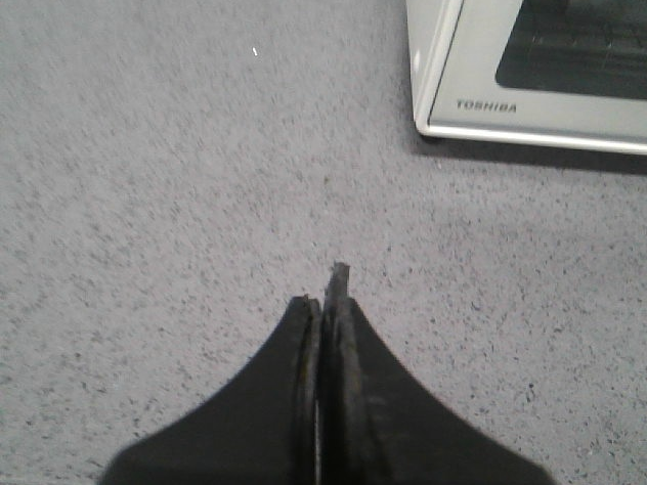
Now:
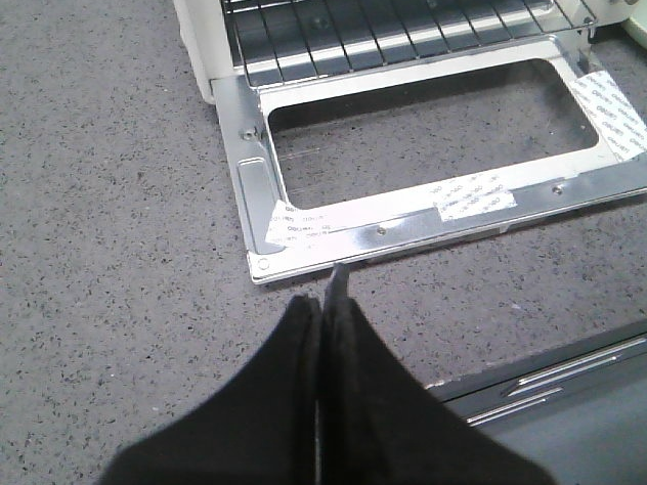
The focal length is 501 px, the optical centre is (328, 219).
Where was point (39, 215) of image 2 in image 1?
[223, 186]
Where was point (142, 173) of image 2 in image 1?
[329, 179]
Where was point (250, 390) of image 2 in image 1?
on the gripper
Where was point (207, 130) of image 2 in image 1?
[401, 157]
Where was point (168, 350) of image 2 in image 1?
hidden
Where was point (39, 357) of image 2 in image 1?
[186, 322]
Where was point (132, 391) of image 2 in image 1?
hidden
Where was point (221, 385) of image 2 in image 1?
hidden
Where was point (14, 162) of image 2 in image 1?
[214, 133]
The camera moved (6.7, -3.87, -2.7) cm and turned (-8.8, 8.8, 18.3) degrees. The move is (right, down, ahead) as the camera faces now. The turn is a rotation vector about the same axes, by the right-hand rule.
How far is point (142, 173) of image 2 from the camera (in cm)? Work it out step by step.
In image 1: (329, 179)
Lens distortion: small
With the camera's turn undone = (329, 179) rotated by (8.8, -8.8, -18.3) degrees = (226, 114)
Parallax in x = 226 - 142 = 84 px
Pixels from centre = 226 - 328 = -102 px
Depth = (focal length * move right - pixels from centre * move ahead) / parallax = (501 * 6.7 - (-102) * (-2.7)) / 84 = (3356.7 - 275.4) / 84 = 3081.3 / 84 = 36.7 cm
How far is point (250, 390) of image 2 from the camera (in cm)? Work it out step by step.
In image 1: it moves with the camera, so can't triangulate
Depth by eye ~ 7.7 cm
